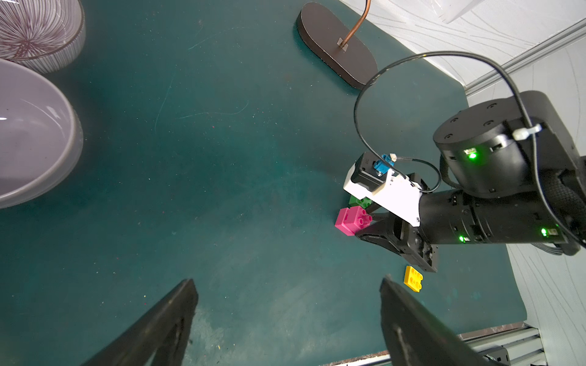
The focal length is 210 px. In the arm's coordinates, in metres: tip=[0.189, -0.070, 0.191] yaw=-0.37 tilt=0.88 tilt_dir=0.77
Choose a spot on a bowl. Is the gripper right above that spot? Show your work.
Bowl: pixel (47, 16)
Where the gripper would land: (224, 264)
Gap right in the image ≈ -0.214 m
Gap up in the image ≈ 0.248 m
Image right, in the arm's axes = (cos(yaw), sin(yaw)) = (cos(-0.37), sin(-0.37)) = (0.932, -0.362)
Image up, in the arm's axes = (-sin(yaw), cos(yaw)) = (0.362, 0.932)
Move = gap right × image right + gap up × image up = -0.214 × (0.932, -0.362) + 0.248 × (0.362, 0.932) = (-0.110, 0.309) m
Goal = tip + move = (0.189, -0.070) + (-0.110, 0.309) = (0.079, 0.239) m
Length of the move = √((-0.110)² + 0.309²) = 0.328 m
Lined up (within 0.02 m)? 0.328 ≥ 0.02, so no
